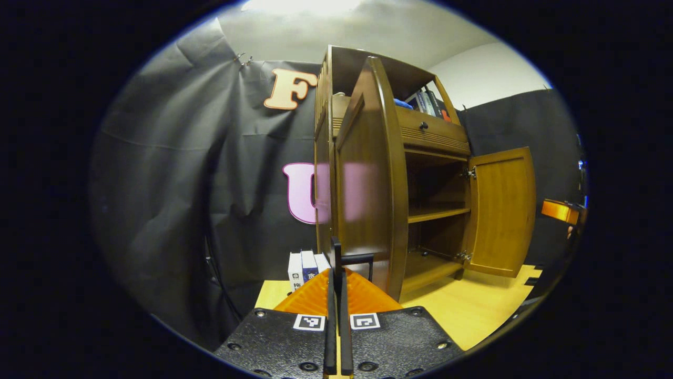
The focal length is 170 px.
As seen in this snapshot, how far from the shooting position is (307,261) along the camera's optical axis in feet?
1.310

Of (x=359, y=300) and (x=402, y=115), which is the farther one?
(x=402, y=115)

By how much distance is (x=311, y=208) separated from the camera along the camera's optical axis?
2.463 ft

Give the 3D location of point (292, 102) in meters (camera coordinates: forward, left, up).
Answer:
(0.719, 0.194, 0.497)

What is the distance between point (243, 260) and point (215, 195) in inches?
12.03

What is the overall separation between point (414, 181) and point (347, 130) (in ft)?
2.146

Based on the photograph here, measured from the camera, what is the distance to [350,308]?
0.076m

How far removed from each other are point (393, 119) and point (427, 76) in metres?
0.818

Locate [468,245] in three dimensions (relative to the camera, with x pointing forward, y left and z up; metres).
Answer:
(0.484, -0.536, -0.234)

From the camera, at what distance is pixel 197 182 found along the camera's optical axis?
1.297 feet

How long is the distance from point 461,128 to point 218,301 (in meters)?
1.234

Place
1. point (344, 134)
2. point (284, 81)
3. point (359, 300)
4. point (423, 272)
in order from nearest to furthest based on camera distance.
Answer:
point (359, 300) < point (344, 134) < point (423, 272) < point (284, 81)

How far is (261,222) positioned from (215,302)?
1.491ft

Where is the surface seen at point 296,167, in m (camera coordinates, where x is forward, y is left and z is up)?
(0.732, 0.153, 0.124)

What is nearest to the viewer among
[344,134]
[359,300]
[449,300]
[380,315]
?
[380,315]

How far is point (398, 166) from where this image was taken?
0.556 ft

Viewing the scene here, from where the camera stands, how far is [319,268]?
14.82 inches

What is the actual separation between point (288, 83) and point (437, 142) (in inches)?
30.39

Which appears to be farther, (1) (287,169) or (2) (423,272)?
(1) (287,169)

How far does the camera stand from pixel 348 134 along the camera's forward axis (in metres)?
0.316

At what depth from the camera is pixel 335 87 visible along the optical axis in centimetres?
74.9

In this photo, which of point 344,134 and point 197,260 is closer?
point 344,134

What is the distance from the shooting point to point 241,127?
614mm
